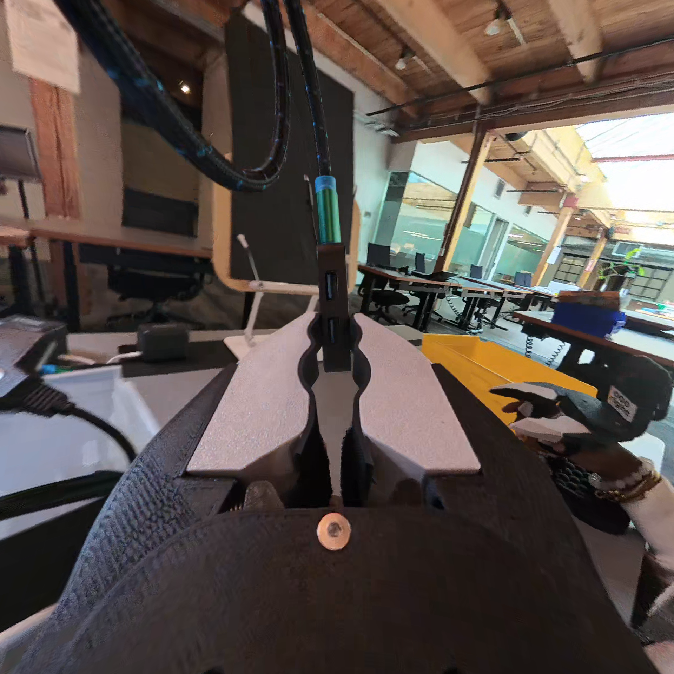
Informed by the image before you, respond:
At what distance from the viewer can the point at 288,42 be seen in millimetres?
1978

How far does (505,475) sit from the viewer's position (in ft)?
0.20

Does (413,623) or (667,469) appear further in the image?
(667,469)

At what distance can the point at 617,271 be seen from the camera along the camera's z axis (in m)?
4.68

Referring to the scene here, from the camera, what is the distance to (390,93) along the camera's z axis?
175.80 inches

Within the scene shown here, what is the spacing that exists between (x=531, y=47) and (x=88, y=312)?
17.472ft

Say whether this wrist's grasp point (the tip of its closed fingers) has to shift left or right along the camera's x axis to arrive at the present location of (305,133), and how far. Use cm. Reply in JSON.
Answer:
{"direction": "left", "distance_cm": 6.3}

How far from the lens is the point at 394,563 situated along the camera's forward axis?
0.04 metres

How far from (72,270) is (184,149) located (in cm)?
206.2

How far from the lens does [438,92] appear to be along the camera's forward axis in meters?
4.57

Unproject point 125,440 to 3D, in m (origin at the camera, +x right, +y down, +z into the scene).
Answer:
(-0.170, 0.083, 0.228)

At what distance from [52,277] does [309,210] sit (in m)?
2.48

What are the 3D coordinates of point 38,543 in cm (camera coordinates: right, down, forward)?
(-17.9, 12.4, 17.0)

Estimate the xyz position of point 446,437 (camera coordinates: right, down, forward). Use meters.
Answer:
(0.027, 0.025, 0.070)

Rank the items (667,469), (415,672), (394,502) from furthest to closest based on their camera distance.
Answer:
1. (667,469)
2. (394,502)
3. (415,672)

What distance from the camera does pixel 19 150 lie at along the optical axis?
1898mm

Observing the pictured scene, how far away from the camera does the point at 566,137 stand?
15.117 ft

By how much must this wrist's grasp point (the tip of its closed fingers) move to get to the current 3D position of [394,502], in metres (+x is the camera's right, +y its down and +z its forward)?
(0.012, 0.043, -0.087)

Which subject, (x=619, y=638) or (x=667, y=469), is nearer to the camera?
(x=619, y=638)

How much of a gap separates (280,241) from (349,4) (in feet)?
14.85

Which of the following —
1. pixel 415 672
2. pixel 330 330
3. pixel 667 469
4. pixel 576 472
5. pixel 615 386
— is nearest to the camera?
pixel 415 672

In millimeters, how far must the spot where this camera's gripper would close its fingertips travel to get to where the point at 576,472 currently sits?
498

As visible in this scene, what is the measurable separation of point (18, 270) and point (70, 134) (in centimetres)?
106.8

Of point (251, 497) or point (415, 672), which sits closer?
point (415, 672)

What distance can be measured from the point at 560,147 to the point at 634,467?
6547mm

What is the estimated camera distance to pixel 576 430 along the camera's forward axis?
1.118 ft

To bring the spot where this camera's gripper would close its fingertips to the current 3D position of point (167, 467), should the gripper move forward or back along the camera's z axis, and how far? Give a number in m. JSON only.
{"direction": "back", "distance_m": 0.080}
